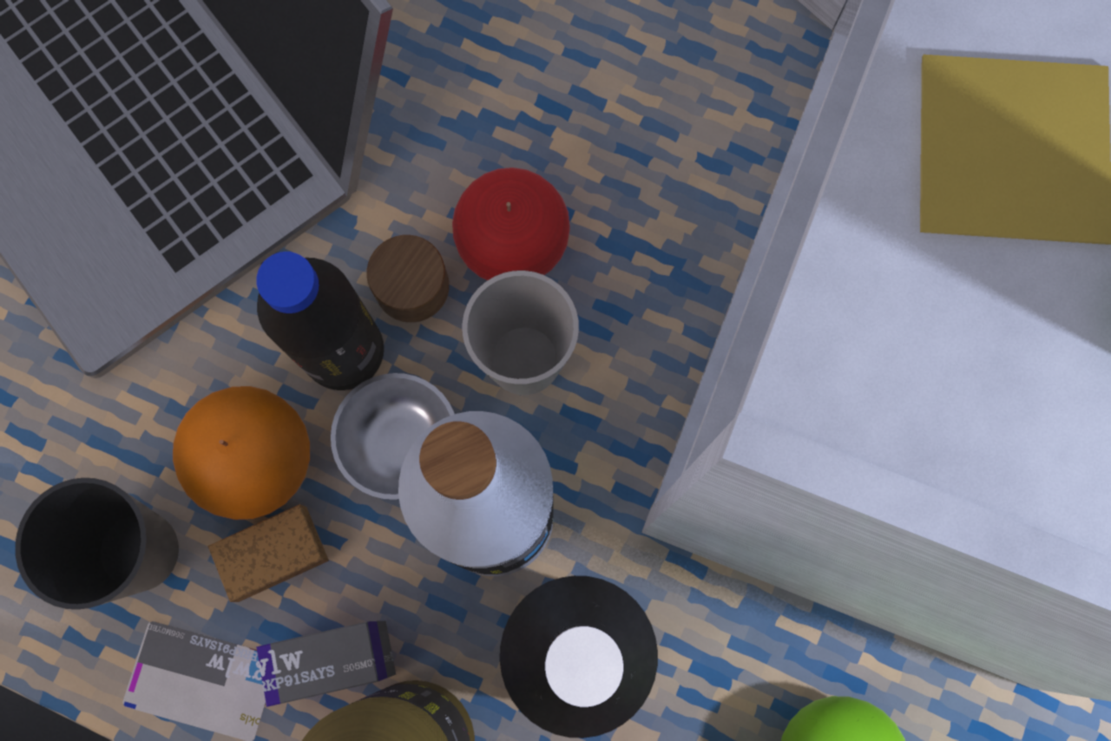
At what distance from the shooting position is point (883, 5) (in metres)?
0.630

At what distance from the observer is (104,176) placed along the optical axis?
810 millimetres

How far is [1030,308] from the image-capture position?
1.344ft

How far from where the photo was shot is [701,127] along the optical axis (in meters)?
0.829

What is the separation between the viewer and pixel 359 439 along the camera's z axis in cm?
78.1

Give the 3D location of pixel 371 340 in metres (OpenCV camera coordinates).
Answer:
(-0.114, -0.018, 0.746)

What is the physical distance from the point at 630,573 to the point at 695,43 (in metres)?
0.367

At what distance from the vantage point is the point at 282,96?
2.636ft

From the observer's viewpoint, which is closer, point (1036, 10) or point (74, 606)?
point (1036, 10)

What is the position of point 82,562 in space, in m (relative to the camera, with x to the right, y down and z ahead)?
(-0.291, 0.118, 0.744)

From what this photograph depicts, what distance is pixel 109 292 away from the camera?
794mm

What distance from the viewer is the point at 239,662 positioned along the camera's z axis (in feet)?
2.490

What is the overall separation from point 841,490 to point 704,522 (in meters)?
0.199

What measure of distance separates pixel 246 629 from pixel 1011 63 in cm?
56.1

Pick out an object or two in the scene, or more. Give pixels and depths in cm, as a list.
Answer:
- bowl (383, 429): 78.5 cm
- laptop (172, 150): 81.2 cm

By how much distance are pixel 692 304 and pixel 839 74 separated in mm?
219

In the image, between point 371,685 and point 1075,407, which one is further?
point 371,685

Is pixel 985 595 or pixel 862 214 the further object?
pixel 985 595
